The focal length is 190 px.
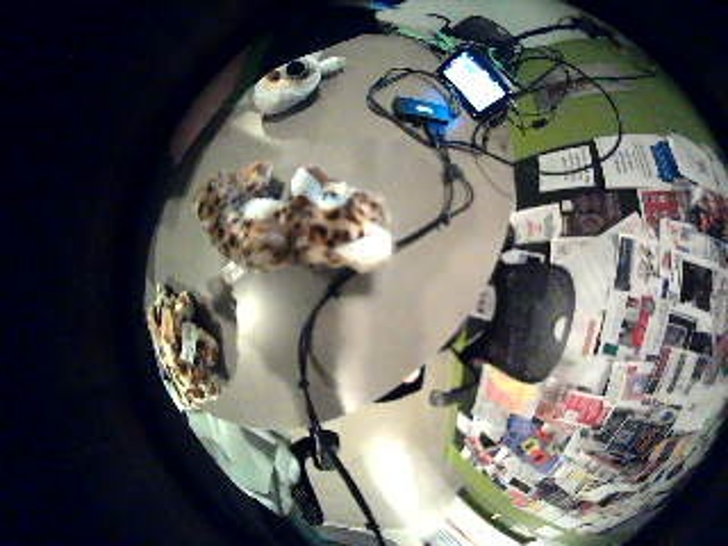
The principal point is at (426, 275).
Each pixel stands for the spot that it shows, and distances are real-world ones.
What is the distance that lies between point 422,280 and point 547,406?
2.831 feet

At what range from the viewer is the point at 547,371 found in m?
0.483

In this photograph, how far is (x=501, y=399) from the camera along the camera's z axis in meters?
0.810

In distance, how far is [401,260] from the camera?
0.746ft

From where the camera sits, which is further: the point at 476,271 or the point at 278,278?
the point at 476,271

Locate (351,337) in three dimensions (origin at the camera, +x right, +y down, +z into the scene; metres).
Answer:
(-0.088, 0.073, 0.199)

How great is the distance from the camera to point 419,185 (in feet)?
0.754

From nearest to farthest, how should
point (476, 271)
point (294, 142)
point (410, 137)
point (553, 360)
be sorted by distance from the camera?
point (294, 142), point (410, 137), point (476, 271), point (553, 360)

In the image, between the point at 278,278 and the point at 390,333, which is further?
the point at 390,333

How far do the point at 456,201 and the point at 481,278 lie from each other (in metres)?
0.134

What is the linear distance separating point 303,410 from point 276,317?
0.439 ft

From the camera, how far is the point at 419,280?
243 millimetres

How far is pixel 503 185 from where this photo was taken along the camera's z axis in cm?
32.5

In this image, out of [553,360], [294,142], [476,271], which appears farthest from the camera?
[553,360]

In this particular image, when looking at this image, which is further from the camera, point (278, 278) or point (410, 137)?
point (410, 137)

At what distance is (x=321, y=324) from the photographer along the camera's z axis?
0.180 metres

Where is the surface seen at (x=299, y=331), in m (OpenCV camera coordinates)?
(-0.140, 0.061, 0.166)

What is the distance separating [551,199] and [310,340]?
982 millimetres

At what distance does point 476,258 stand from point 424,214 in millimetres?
116

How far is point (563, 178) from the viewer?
631mm

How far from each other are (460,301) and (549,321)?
1.548 feet

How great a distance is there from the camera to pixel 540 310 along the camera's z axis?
1.872 feet

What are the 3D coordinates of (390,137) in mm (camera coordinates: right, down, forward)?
(-50, -186, 203)
